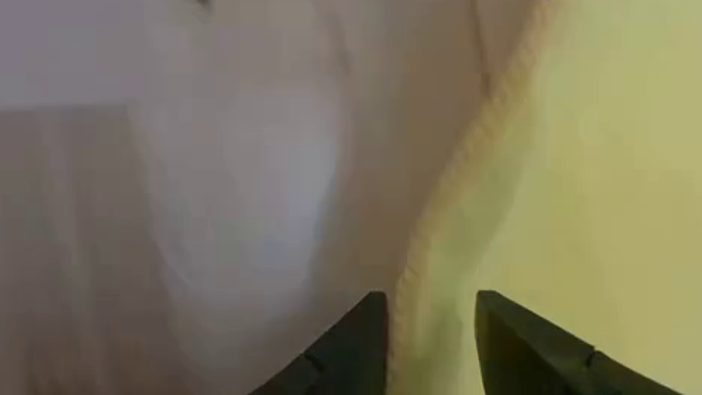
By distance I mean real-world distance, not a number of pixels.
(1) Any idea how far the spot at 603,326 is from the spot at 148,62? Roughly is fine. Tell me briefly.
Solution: The distance is about 142 millimeters.
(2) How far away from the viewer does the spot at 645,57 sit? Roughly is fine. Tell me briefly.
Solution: Its depth is about 162 millimeters.
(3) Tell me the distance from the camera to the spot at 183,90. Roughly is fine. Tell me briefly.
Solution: The depth is 115 millimeters.
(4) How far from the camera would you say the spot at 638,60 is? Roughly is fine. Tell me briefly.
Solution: It's about 160 millimeters away.
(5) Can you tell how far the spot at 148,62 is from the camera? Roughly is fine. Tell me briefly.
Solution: 113 millimeters from the camera.
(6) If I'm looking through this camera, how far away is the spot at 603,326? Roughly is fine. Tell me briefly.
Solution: I'd estimate 140 millimeters.
